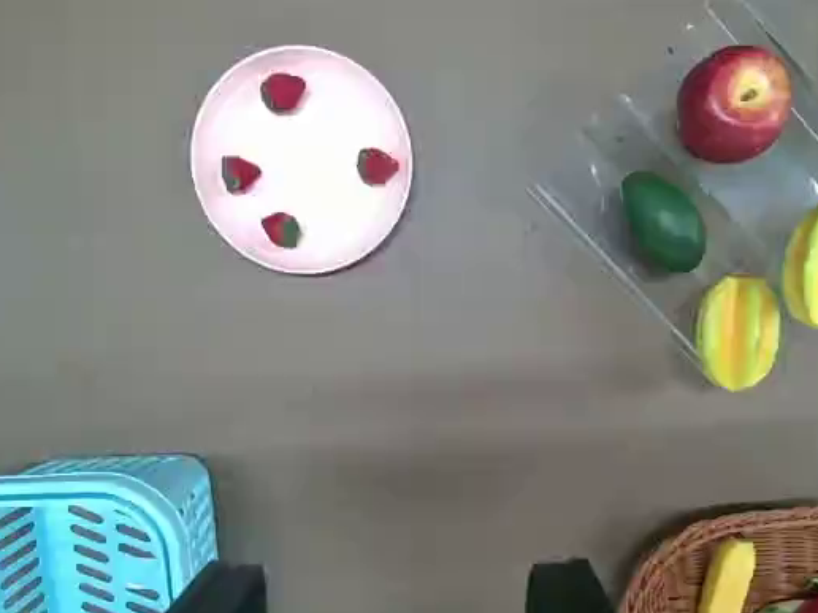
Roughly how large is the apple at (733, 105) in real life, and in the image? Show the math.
Physical size ≈ 7.8 cm
Opposite edges: (733, 46), (733, 162)
Size in pixels = 162 - 46 = 116 px
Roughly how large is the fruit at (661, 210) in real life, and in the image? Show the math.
Physical size ≈ 8.7 cm
Opposite edges: (651, 174), (679, 271)
Size in pixels = √((679 - 651)² + (271 - 174)²) = 101 px
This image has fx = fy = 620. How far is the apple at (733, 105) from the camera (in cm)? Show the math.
Depth = focal length × physical size / size in pixels = 620 × 7.8 / 116 = 41.7 cm
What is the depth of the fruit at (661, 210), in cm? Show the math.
Depth = focal length × physical size / size in pixels = 620 × 8.7 / 101 = 53.4 cm
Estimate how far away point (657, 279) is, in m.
0.609
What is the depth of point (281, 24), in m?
0.551
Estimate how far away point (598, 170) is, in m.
0.587
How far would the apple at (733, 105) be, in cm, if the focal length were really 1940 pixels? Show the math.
Depth = focal length × physical size / size in pixels = 1940 × 7.8 / 116 = 130.4 cm
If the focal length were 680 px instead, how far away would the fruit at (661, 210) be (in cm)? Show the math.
Depth = focal length × physical size / size in pixels = 680 × 8.7 / 101 = 58.6 cm
